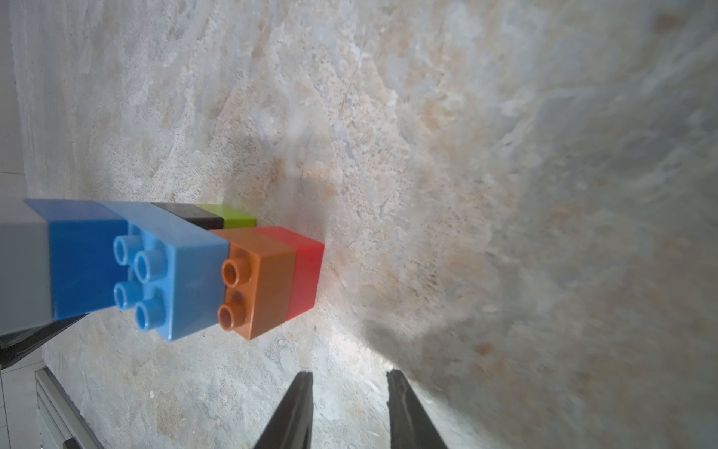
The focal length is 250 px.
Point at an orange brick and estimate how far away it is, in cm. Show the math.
Pixel: (258, 268)
Endpoints: (225, 285), (292, 279)
Size in pixels = sqrt((292 - 225)^2 + (285 - 279)^2) = 67 px
Actual size ≈ 2.5 cm
Distance = focal length * actual size / size in pixels = 250 * 2.5 / 67 = 9.3 cm
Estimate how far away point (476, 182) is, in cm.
8.7
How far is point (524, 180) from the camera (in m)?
0.080
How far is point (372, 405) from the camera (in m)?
0.114
